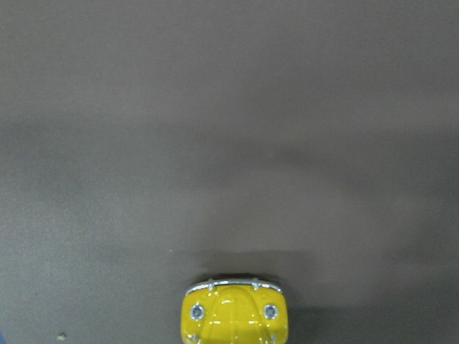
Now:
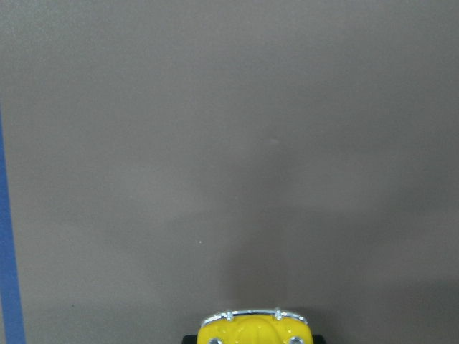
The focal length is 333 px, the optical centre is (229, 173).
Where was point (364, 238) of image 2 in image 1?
[348, 256]
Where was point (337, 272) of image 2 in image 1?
[312, 282]
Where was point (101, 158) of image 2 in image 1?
[43, 158]
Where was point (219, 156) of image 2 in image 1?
[193, 166]
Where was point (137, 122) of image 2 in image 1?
[84, 118]
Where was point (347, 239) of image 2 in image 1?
[329, 255]
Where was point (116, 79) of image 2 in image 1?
[49, 59]
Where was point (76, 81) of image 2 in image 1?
out of view
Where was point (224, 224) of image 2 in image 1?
[196, 235]
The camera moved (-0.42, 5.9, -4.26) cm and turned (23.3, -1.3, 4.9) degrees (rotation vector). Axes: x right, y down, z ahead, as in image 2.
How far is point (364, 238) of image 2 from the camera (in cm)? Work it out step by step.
Same point in image 1: (348, 256)
Lens distortion: small
Without the rotation = (348, 256) rotated by (-23.3, 1.3, -4.9) degrees = (398, 414)
Shift in y = 414 − 238 = 176 px
Pixels from centre = 414 − 173 = 241 px
Depth = (focal length × move down − pixels from centre × move ahead) ÷ shift = (333 × 5.9 − 241 × (-4.26)) ÷ 176 = (1964.7 − (-1026.66)) ÷ 176 = 2991.36 ÷ 176 = 17.0 cm
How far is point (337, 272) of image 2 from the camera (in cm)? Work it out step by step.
Same point in image 1: (312, 282)
Lens distortion: small
Without the rotation = (312, 282) rotated by (-23.3, 1.3, -4.9) degrees = (361, 457)
Shift in y = 457 − 272 = 185 px
Pixels from centre = 457 − 173 = 284 px
Depth = (focal length × move down − pixels from centre × move ahead) ÷ shift = (333 × 5.9 − 284 × (-4.26)) ÷ 185 = (1964.7 − (-1209.84)) ÷ 185 = 3174.54 ÷ 185 = 17.2 cm
